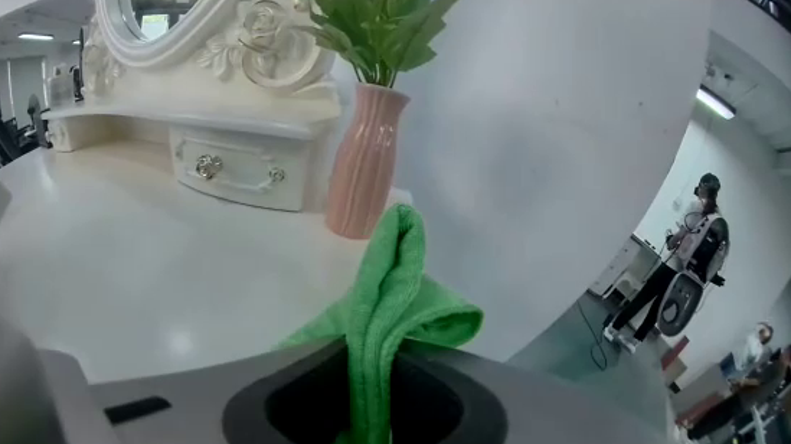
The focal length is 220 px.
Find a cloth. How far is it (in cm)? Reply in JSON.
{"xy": [392, 297], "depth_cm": 9.5}
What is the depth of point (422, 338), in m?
0.097
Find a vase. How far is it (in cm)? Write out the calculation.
Pixel: (362, 162)
Endpoints: (336, 154), (393, 170)
Apparent size = √((393 - 336)² + (170 - 154)²) = 59 px
Real size ≈ 4.8 cm
Distance from the camera = focal length · real size / apparent size = 220 · 4.8 / 59 = 17.9 cm
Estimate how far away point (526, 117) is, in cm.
26.0
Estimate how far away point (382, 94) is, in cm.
14.1
